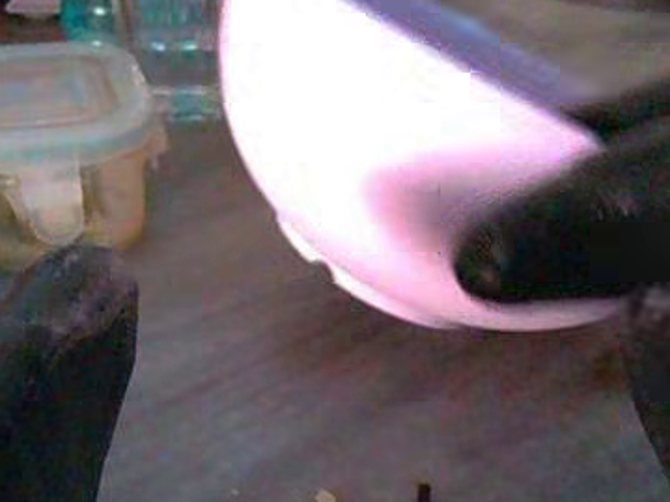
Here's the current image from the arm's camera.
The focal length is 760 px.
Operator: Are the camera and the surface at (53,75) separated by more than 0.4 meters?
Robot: no
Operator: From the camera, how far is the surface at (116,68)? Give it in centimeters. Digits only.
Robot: 26.7
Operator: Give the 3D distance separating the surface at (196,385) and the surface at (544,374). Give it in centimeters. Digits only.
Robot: 9.3
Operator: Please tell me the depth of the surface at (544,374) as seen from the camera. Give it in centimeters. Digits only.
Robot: 20.6
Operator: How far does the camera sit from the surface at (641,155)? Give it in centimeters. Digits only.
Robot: 11.3
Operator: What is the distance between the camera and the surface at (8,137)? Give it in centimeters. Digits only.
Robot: 21.0
